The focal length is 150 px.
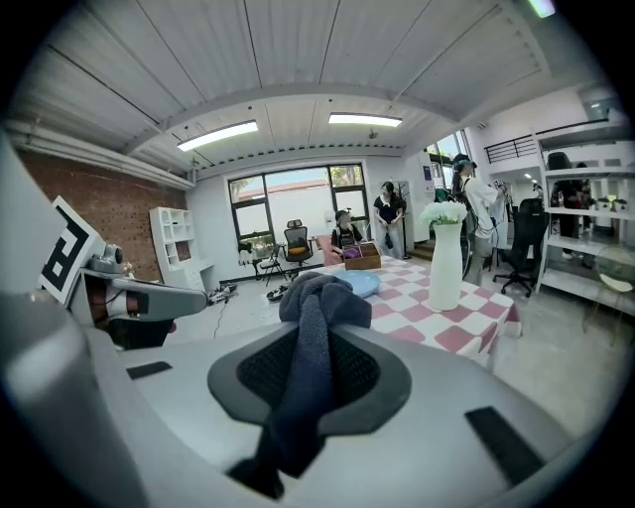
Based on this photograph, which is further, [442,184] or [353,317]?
[442,184]

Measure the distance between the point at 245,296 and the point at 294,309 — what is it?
289.9 centimetres

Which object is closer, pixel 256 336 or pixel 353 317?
pixel 256 336

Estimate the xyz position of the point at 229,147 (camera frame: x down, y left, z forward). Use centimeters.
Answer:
(-207.4, 171.8, 243.5)

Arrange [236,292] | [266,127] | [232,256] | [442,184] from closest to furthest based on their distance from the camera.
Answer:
[266,127]
[236,292]
[232,256]
[442,184]

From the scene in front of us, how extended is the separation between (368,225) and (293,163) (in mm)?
2471

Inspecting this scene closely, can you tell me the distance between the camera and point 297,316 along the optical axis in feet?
0.342

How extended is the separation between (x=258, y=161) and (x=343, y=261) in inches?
117.85

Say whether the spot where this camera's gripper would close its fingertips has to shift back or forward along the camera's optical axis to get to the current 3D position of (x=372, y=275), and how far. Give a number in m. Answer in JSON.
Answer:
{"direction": "forward", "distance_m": 0.498}

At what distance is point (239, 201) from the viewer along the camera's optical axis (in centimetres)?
340.8

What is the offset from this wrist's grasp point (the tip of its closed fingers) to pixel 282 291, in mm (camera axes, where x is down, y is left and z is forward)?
(592, 504, 2162)

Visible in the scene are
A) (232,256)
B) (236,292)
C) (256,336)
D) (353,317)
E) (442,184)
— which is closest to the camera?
(256,336)

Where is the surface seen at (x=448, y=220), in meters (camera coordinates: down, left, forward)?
(-0.071, -0.323, 0.287)

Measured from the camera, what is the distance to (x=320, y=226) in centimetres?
370.5

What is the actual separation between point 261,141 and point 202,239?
2613 mm

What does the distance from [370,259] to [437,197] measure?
4.709 m

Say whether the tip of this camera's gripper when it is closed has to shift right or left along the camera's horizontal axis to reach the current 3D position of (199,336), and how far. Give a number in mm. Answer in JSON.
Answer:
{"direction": "left", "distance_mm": 1427}

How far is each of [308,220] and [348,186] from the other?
4.742 ft

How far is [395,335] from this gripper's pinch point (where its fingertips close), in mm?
313

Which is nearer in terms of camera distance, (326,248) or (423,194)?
(326,248)

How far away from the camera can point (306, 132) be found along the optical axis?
2508mm

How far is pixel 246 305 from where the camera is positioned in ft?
7.325

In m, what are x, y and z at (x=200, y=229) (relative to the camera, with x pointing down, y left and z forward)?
(-0.494, 2.771, 3.119)

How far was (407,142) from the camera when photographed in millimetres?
3076

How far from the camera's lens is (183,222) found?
2.631 metres

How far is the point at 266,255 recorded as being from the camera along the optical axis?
11.896ft

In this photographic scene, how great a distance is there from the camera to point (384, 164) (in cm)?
349.7
